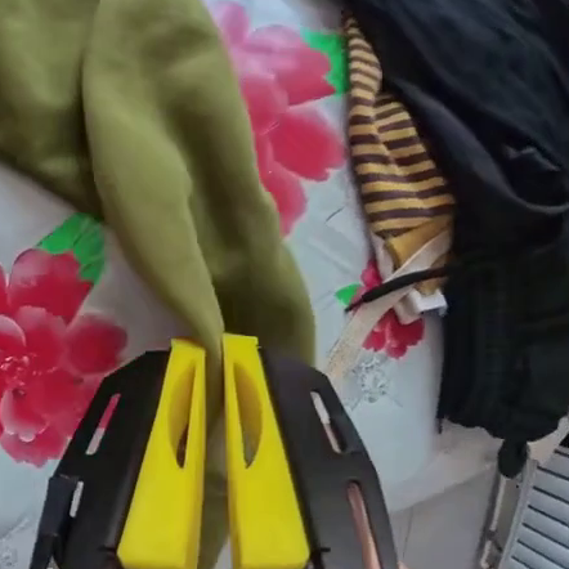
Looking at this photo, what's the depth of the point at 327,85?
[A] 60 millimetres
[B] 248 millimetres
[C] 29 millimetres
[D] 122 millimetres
B
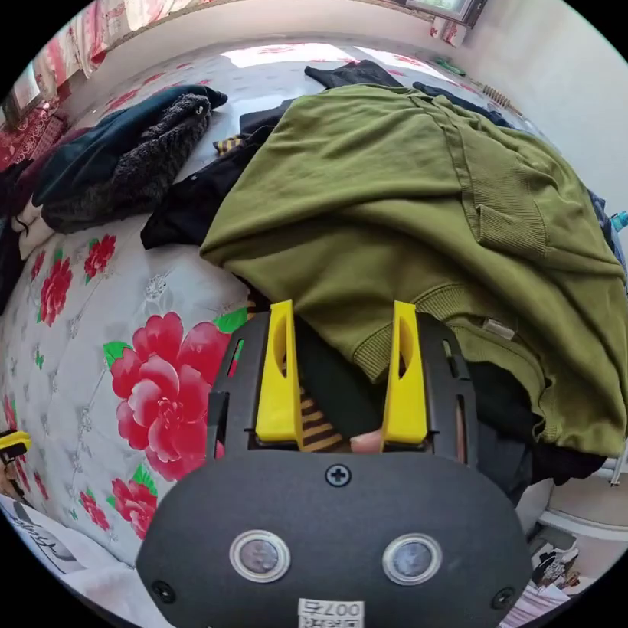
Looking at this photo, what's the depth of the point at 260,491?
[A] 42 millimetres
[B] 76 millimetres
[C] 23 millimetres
A
